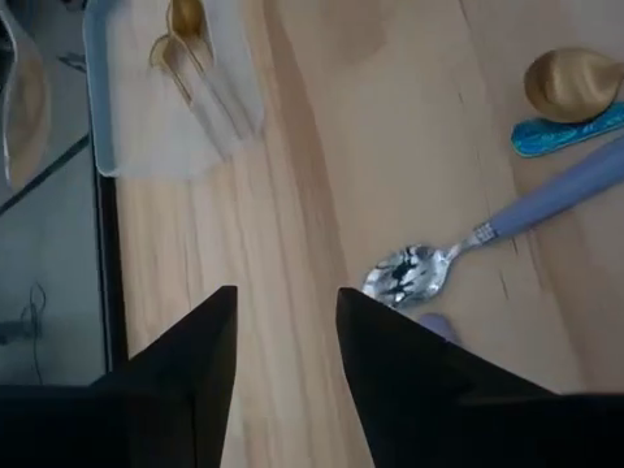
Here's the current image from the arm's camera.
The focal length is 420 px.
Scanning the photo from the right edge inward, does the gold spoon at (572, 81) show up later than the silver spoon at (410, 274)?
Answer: No
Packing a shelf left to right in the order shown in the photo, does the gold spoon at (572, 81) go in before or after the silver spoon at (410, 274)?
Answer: After
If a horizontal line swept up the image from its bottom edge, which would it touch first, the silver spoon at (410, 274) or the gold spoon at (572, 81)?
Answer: The silver spoon
